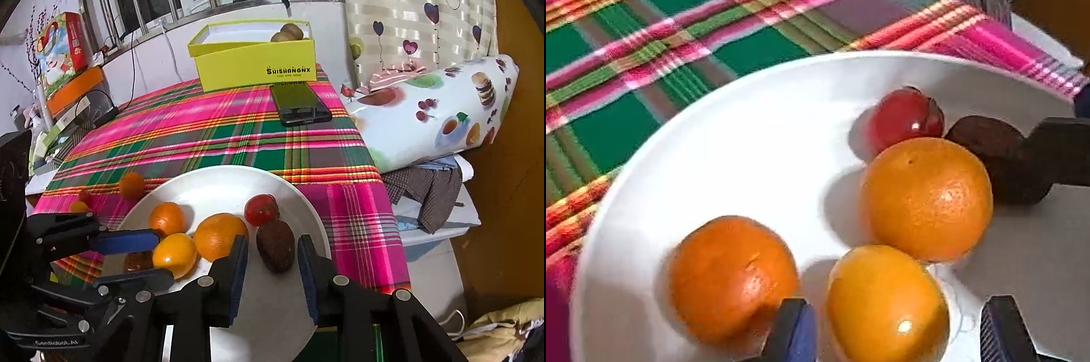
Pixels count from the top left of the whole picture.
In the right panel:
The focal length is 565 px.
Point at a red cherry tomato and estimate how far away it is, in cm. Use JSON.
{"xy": [904, 115], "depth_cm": 19.3}
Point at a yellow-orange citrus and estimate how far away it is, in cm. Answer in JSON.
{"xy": [889, 316], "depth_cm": 13.1}
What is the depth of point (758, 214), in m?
0.178
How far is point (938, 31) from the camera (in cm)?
27.7
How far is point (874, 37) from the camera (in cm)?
26.6
